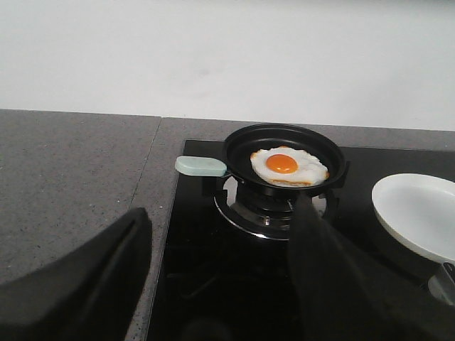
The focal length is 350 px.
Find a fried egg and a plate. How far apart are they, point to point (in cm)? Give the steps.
Fried egg: at (283, 166), depth ≈ 46.3 cm
Plate: at (414, 204), depth ≈ 52.3 cm
Difference in the image plane ≈ 21.3 cm
Depth difference = 52.3 - 46.3 = 6.0 cm
Distance = sqrt(difference in the image plane^2 + depth difference^2) = sqrt(21.3^2 + 6.0^2) = 22.1 cm
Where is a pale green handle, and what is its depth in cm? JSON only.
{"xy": [195, 166], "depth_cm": 39.0}
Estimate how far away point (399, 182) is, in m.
0.554
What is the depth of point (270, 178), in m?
0.442
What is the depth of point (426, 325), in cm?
6.4
